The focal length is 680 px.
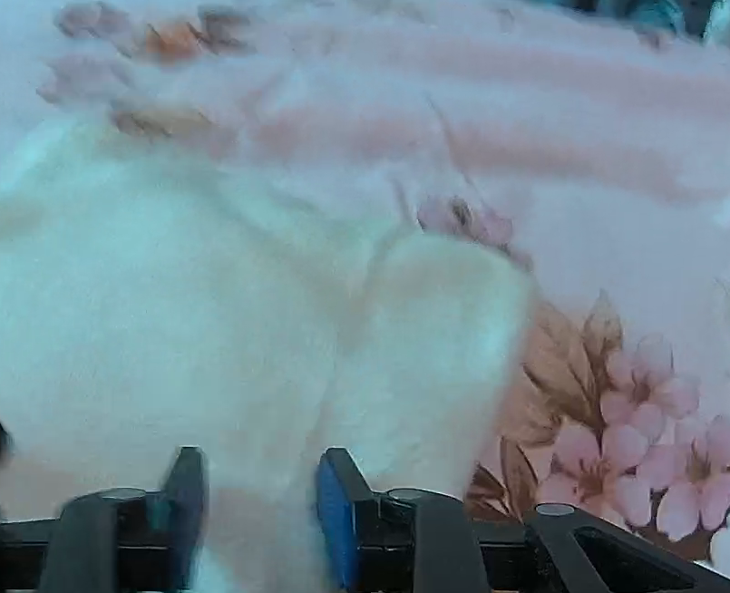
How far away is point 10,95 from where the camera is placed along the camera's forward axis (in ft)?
0.94

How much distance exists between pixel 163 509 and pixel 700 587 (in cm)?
7.5

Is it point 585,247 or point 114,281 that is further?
point 585,247

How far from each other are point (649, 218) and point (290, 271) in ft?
0.56

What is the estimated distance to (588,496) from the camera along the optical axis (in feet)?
0.60

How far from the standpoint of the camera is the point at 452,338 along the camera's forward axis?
165mm

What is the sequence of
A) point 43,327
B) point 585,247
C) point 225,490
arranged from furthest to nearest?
1. point 585,247
2. point 43,327
3. point 225,490

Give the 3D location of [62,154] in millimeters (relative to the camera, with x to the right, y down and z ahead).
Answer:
(-95, -46, 195)

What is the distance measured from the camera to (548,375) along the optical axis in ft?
0.68

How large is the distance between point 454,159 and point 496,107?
4.9 centimetres

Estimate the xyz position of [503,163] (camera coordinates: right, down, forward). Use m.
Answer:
(0.059, -0.055, 0.276)

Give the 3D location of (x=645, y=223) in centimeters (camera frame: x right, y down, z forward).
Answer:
(11.7, -3.0, 26.2)

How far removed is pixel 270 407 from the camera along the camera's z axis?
0.14m

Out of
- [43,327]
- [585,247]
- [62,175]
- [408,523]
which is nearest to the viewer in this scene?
[408,523]

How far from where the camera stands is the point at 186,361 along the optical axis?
151 millimetres

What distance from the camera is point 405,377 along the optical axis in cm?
15.5

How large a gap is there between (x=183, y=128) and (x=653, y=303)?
20.1 cm

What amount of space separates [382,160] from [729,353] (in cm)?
15.3

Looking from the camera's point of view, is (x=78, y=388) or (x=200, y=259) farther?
(x=200, y=259)

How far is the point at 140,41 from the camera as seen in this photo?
0.31 meters

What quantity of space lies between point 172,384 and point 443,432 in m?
0.06

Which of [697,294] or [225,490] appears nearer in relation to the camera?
[225,490]

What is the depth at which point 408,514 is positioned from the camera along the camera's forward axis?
97mm
